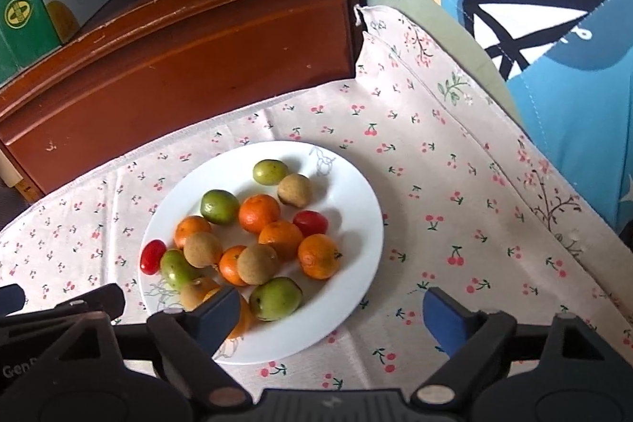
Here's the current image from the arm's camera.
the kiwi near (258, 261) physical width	0.03 meters
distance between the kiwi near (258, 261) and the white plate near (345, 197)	0.10 meters
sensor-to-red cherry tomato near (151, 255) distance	0.26 meters
